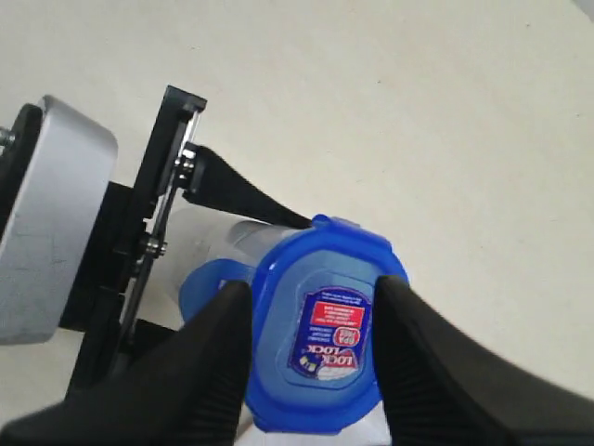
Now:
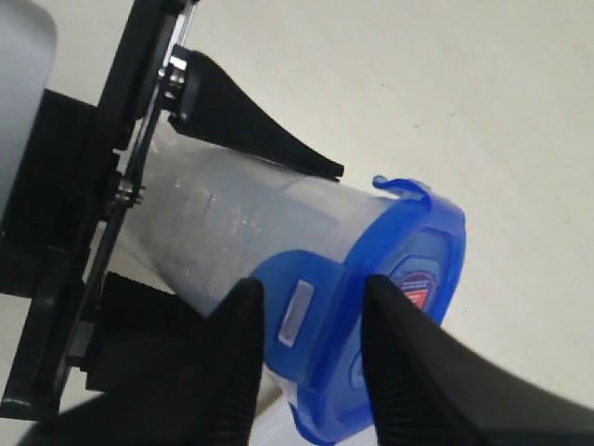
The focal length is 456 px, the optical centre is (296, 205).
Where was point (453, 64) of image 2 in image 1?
[379, 135]
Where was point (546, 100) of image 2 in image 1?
[450, 156]
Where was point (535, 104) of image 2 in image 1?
[442, 159]
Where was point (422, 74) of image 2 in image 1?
[358, 144]
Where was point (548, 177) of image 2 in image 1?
[459, 212]
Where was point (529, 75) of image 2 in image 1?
[436, 139]
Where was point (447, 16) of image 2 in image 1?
[371, 101]
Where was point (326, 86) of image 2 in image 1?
[287, 158]
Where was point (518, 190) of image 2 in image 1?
[438, 223]
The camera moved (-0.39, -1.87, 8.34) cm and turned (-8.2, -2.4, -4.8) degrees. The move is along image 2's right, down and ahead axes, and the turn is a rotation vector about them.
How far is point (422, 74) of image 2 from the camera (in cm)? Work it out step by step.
In image 1: (358, 144)
Lens distortion: small
With the camera's turn undone = (358, 144) rotated by (8.2, 2.4, 4.8) degrees = (388, 82)
Disparity in x = 388 − 422 = -34 px
Pixels from centre = 388 − 296 = 92 px
Depth = (focal length × move right − pixels from centre × move ahead) / disparity = (456 × (-0.39) − 92 × 8.34) / (-34) = (-177.84 − 767.28) / (-34) = -945.12 / (-34) = 27.8 cm
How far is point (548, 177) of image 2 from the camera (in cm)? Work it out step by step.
In image 1: (459, 212)
Lens distortion: small
With the camera's turn undone = (459, 212) rotated by (8.2, 2.4, 4.8) degrees = (484, 161)
Disparity in x = 484 − 548 = -64 px
Pixels from centre = 484 − 296 = 188 px
Depth = (focal length × move right − pixels from centre × move ahead) / disparity = (456 × (-0.39) − 188 × 8.34) / (-64) = (-177.84 − 1567.92) / (-64) = -1745.76 / (-64) = 27.3 cm
